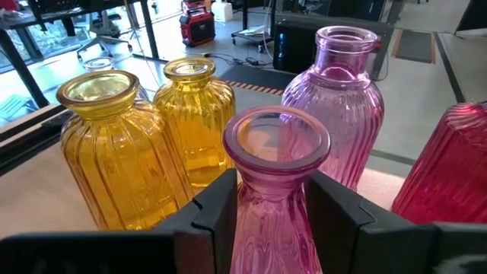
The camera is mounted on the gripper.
If I flick the red vase seen at x=456, y=159 sideways toward whichever left-or-right border of the image is farthest, does it go left or right? Format: JSON -> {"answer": "left"}
Nudge the red vase seen at x=456, y=159 a little leftward in the picture: are the tall pink vase seen at x=346, y=99 and the red vase seen at x=456, y=159 then closer together or further apart? Format: JSON -> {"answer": "closer together"}
Going by the picture, should the tall pink vase seen at x=346, y=99 be shifted left or right to make it less off-centre? Format: JSON -> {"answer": "left"}
